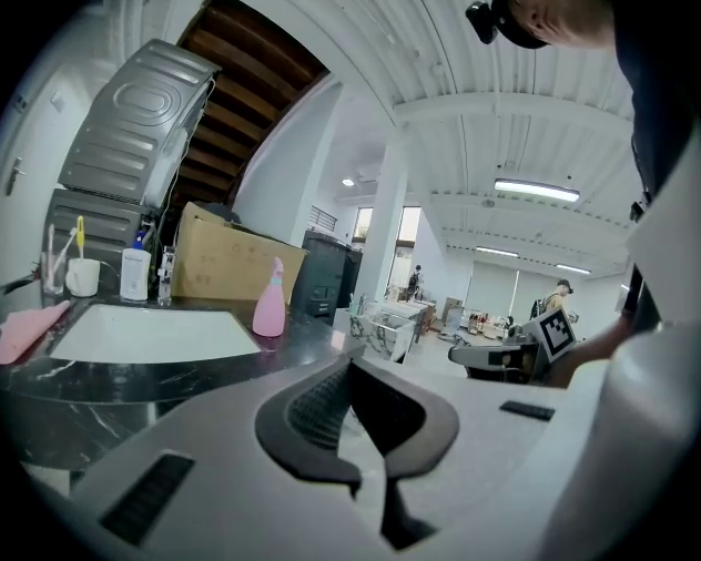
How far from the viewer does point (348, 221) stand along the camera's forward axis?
4604 millimetres

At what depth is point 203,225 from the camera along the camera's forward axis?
45.5cm

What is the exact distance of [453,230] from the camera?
4.100m

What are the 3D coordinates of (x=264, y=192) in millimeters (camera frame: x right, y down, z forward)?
(-813, -834, 1374)

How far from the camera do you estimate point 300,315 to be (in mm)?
651

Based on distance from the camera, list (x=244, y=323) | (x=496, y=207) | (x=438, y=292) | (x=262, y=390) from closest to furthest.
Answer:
(x=262, y=390) → (x=244, y=323) → (x=496, y=207) → (x=438, y=292)

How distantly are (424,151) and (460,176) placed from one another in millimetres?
781

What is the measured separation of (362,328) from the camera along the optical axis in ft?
3.331

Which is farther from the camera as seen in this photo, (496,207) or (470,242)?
(470,242)

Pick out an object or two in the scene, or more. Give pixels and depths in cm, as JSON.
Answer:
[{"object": "pink spray bottle", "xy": [267, 312], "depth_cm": 40.2}]

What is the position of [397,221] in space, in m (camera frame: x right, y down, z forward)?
(0.492, -0.620, 1.655)

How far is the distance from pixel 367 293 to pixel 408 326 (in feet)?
2.032

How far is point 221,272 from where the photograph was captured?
55.0 centimetres

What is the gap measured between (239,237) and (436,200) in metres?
3.435

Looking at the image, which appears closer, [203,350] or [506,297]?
[203,350]

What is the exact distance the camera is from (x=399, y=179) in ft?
5.121

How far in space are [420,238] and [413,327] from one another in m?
3.875

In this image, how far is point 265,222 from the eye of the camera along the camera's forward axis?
4.082ft
